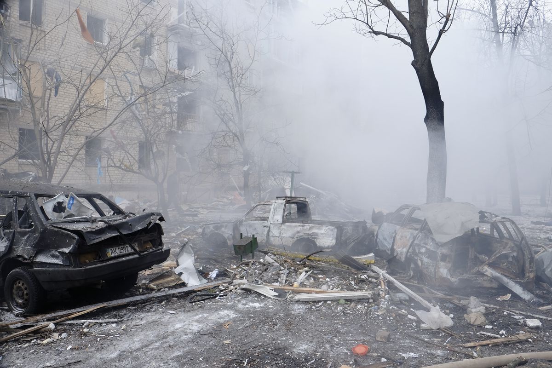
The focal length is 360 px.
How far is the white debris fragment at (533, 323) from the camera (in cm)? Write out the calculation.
Opposite edges: (524, 323), (541, 323)
True size: about 19.6 cm
Apparent size = 541 - 524 = 17 px
Depth = focal length * true size / apparent size = 360 * 19.6 / 17 = 415.1 cm
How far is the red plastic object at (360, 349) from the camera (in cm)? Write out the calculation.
Opposite edges: (351, 350), (368, 350)
True size: about 15.8 cm
Apparent size = 368 - 351 = 17 px
Depth = focal length * true size / apparent size = 360 * 15.8 / 17 = 334.6 cm
